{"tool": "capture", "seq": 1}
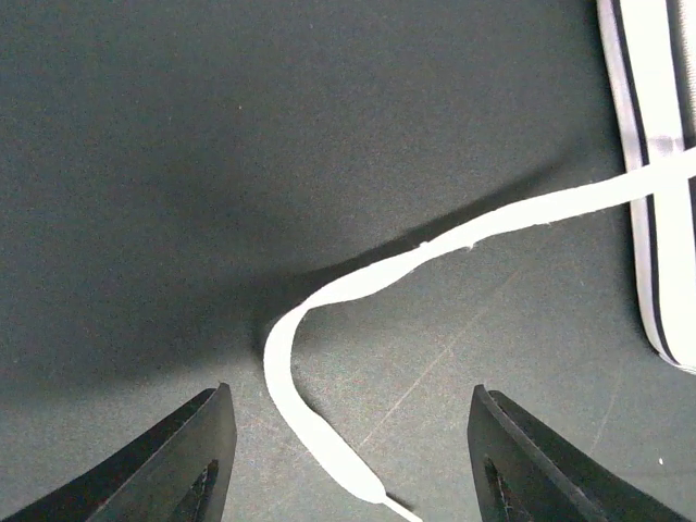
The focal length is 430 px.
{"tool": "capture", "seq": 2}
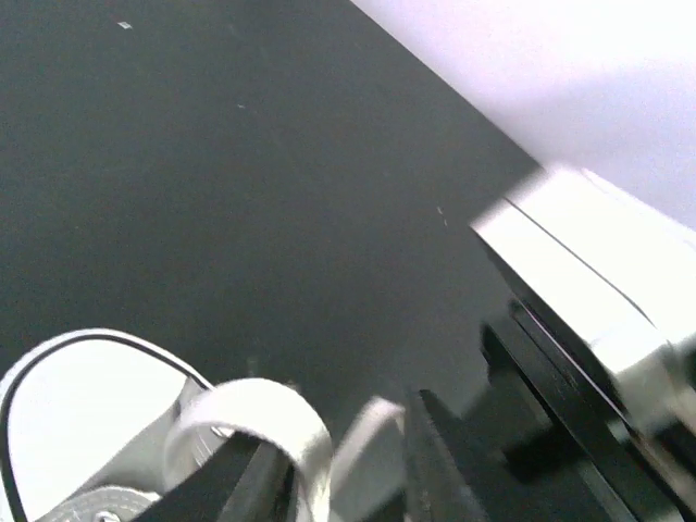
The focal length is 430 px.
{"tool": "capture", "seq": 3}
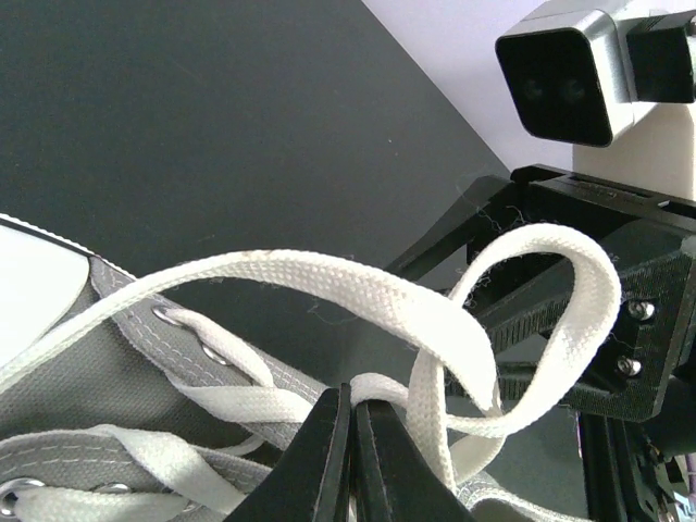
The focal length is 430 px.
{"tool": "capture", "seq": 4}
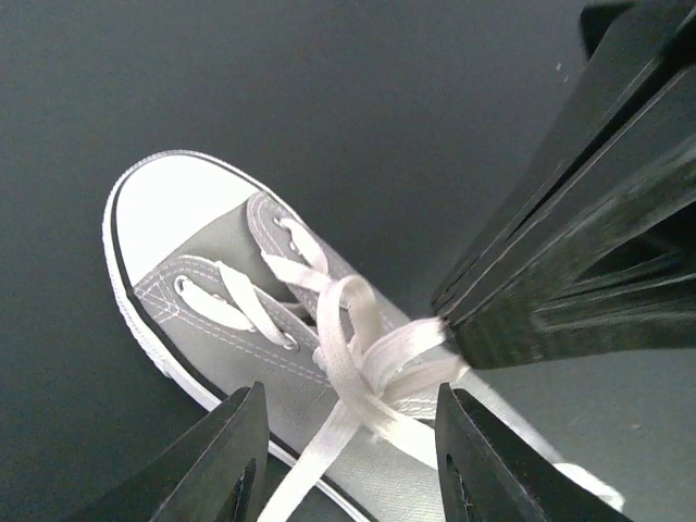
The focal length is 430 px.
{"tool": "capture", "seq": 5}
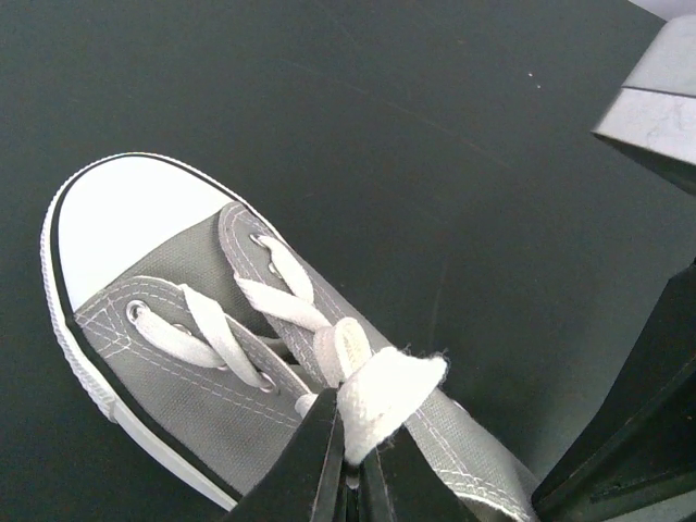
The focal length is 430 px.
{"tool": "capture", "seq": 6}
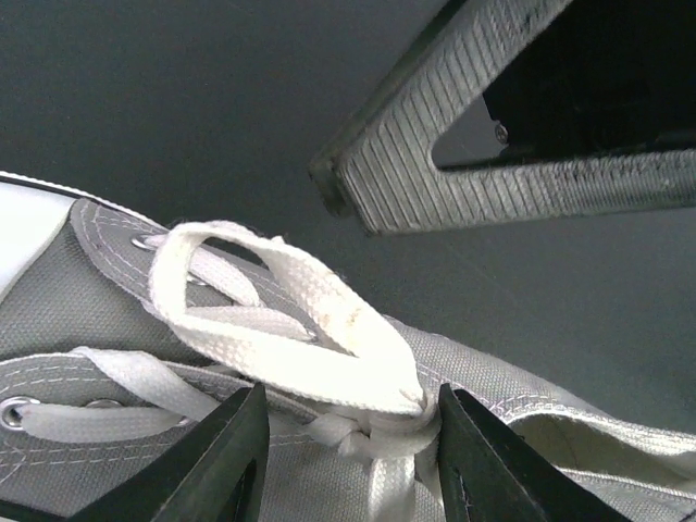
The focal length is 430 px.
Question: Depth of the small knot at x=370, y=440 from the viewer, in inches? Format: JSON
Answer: {"value_in": 3.5}

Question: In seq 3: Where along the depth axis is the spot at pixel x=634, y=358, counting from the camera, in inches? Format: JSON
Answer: {"value_in": 5.2}

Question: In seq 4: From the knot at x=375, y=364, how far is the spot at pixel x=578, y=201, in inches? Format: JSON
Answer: {"value_in": 2.5}

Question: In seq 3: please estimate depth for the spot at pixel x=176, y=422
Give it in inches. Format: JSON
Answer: {"value_in": 4.1}

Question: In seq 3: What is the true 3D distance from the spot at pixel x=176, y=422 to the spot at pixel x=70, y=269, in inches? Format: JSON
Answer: {"value_in": 1.8}

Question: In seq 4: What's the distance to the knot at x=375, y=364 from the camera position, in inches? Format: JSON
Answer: {"value_in": 4.5}

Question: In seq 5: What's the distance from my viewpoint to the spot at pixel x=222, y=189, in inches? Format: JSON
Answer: {"value_in": 7.3}

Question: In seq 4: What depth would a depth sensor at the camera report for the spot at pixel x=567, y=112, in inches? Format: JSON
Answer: {"value_in": 3.5}

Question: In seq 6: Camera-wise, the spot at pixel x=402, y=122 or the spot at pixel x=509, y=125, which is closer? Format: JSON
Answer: {"value": "spot at pixel x=402, y=122"}

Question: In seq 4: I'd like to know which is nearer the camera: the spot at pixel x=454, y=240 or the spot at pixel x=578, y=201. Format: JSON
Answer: {"value": "spot at pixel x=578, y=201"}

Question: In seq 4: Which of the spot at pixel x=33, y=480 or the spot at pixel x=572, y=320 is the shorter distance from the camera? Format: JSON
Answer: {"value": "spot at pixel x=572, y=320"}

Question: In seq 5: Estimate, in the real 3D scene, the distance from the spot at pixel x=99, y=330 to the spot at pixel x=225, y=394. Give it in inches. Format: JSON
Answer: {"value_in": 2.0}

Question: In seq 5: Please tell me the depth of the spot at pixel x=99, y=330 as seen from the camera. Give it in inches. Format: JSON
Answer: {"value_in": 5.8}

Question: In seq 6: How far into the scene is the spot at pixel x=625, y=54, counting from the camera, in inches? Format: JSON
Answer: {"value_in": 3.2}

